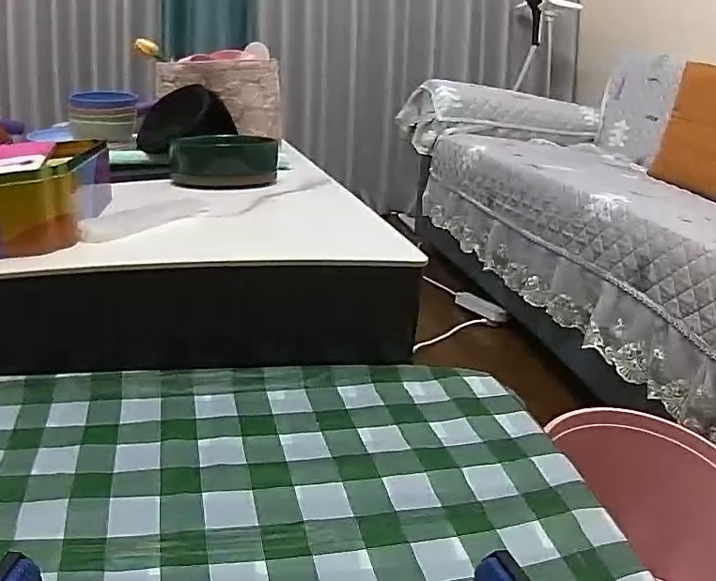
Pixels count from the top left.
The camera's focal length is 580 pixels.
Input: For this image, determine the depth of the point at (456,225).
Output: 166.9 centimeters
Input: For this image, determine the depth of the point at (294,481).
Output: 35.3 centimeters
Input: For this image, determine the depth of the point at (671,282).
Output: 83.4 centimeters
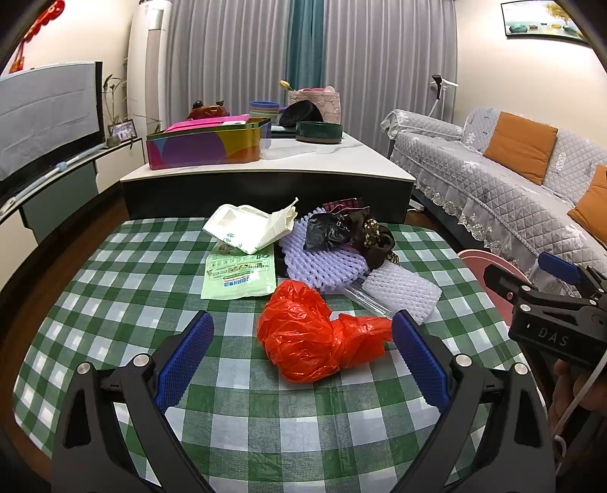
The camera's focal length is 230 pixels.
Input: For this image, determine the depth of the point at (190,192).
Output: 39.0 centimeters
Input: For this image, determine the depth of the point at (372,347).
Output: 17.6 centimeters
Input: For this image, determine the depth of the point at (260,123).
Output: 40.0 centimeters
